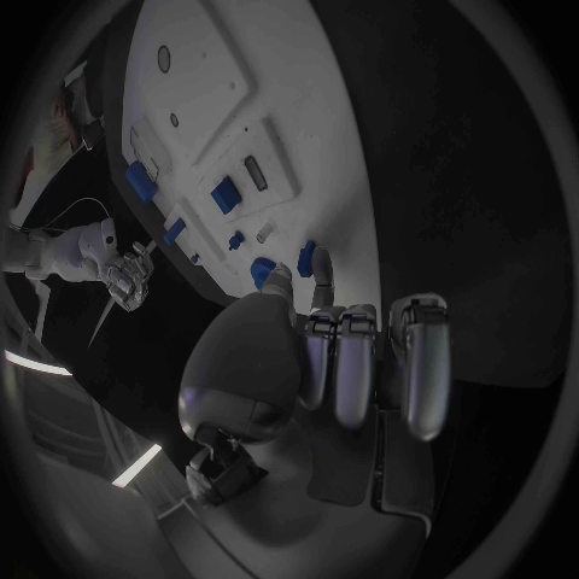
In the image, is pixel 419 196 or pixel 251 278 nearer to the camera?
pixel 419 196

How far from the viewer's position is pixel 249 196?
0.135 metres

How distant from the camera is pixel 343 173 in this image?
94mm

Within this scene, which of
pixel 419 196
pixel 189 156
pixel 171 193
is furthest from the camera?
pixel 171 193

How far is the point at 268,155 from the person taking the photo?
0.323ft

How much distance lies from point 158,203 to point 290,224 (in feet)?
1.008

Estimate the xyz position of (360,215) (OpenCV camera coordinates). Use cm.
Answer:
(5.0, -4.4, 10.9)

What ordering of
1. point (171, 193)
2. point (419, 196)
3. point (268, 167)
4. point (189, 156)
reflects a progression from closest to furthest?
point (419, 196) < point (268, 167) < point (189, 156) < point (171, 193)

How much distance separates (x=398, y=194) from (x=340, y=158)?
0.145 feet

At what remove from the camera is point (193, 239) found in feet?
0.807

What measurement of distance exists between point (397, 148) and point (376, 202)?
0.116 ft

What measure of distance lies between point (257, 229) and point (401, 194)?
5.61 inches

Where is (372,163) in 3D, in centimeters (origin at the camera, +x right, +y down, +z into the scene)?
(5.1, -6.5, 8.6)

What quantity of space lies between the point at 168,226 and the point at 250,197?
25.3 centimetres

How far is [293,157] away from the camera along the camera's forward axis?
102 millimetres

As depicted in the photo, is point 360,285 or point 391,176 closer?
point 391,176

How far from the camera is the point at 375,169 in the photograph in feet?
0.287

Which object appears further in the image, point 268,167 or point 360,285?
point 360,285

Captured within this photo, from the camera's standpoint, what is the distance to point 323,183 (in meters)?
0.106

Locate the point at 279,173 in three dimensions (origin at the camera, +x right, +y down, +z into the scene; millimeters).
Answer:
(-9, -67, 106)

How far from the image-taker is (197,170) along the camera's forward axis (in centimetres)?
14.9

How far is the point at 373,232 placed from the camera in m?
0.112

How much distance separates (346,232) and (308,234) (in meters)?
0.037
